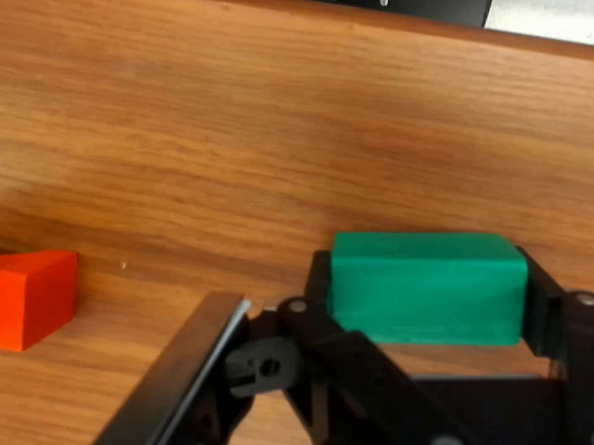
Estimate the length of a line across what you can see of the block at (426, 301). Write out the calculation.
Real span ≈ 4.2 cm
Opposite edges: (426, 344), (428, 233)
Span in the image = sqrt((428 - 426)^2 + (344 - 233)^2) = 111 px
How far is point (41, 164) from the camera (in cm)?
18.8
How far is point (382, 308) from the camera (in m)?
0.154
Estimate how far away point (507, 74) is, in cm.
16.7
